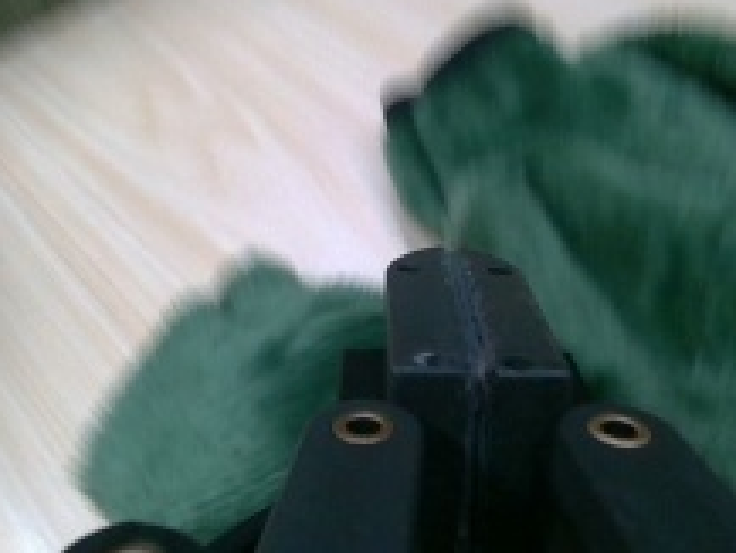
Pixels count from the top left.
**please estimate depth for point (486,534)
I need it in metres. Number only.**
0.077

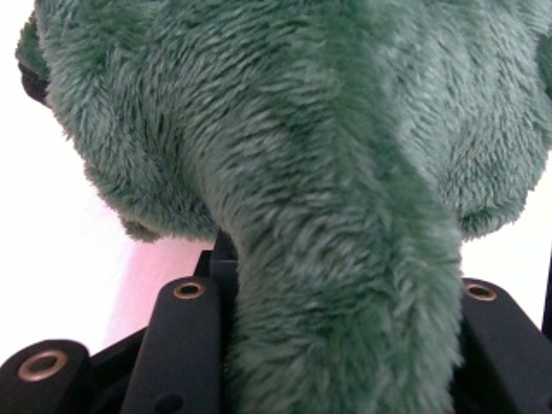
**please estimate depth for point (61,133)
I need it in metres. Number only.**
0.206

